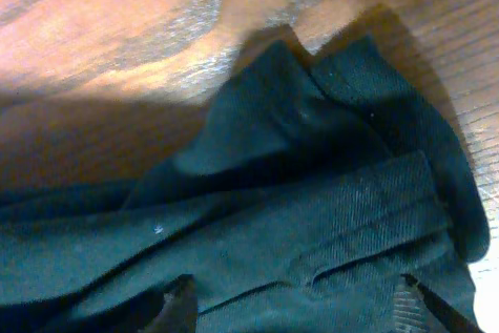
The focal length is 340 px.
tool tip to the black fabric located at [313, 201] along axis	0.9 inches.
